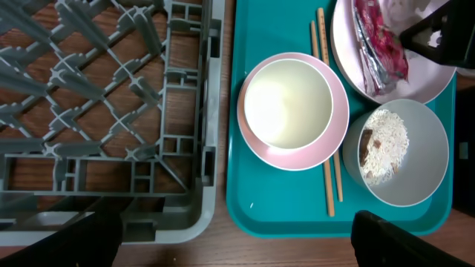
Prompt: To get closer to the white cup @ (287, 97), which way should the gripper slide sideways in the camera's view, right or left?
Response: right

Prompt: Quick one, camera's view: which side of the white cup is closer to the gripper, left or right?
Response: left

